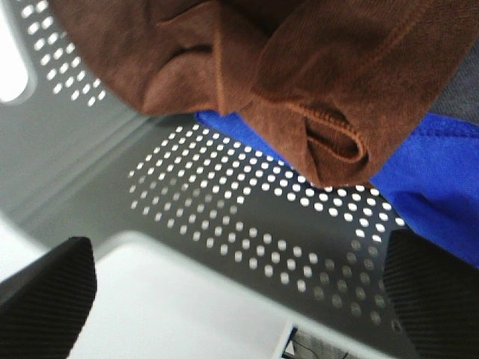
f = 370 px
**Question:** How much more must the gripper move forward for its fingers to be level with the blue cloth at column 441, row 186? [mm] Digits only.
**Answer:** 101

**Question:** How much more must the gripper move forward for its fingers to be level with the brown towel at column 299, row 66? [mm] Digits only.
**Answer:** 79

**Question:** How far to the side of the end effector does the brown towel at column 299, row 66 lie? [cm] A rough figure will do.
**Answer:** 3 right

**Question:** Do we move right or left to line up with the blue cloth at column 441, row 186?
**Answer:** right

